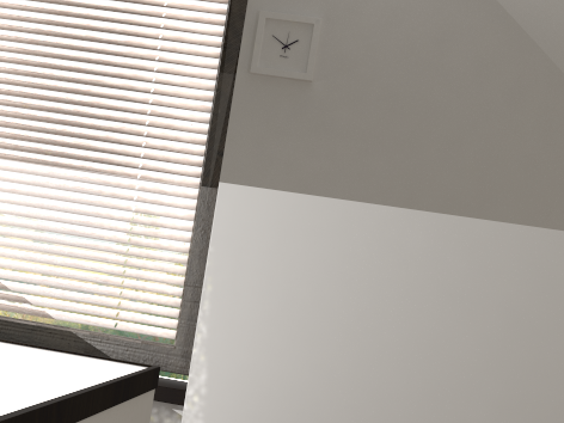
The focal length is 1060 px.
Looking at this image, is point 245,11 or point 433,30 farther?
point 245,11

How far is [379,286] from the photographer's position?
3044 mm

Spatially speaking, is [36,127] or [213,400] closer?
[213,400]

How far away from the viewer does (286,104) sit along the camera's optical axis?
3110mm

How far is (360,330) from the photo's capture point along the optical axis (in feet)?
9.98

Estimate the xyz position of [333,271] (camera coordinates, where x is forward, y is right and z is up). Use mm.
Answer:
(3059, 150, -175)

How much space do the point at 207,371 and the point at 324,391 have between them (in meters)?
0.35

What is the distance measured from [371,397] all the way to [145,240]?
0.93 metres

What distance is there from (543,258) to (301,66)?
878 millimetres

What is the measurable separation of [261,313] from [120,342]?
1.85 feet

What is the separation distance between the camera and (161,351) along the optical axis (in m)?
3.36

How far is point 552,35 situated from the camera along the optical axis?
3053 millimetres

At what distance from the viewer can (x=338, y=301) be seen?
3053 millimetres

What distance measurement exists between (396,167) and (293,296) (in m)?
0.47

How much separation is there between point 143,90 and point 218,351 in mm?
926

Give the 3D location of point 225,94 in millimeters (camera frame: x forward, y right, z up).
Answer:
(3402, -181, 367)

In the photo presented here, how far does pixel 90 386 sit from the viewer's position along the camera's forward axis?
78.7 inches

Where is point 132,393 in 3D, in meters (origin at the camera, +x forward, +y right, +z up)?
(2.30, -0.33, -0.40)

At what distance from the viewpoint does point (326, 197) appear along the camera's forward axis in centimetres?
308

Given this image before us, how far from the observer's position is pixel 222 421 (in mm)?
3057

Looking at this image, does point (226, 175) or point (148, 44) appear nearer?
point (226, 175)
